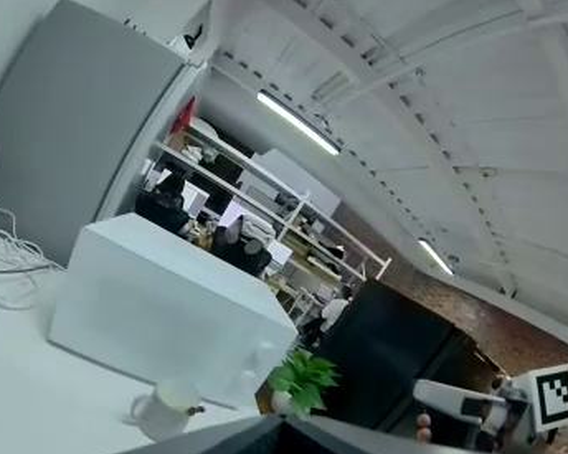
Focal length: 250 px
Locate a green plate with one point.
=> I'd need a view that shows the green plate, and this one doesn't.
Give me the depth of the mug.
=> 28.8 cm, roughly.
